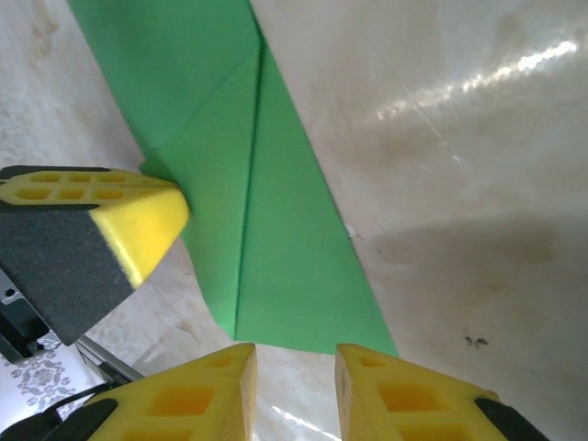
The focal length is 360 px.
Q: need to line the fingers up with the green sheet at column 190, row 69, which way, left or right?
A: Going by the photo, left.
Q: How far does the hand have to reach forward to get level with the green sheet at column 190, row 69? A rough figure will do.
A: 0.06 m along the approach axis.
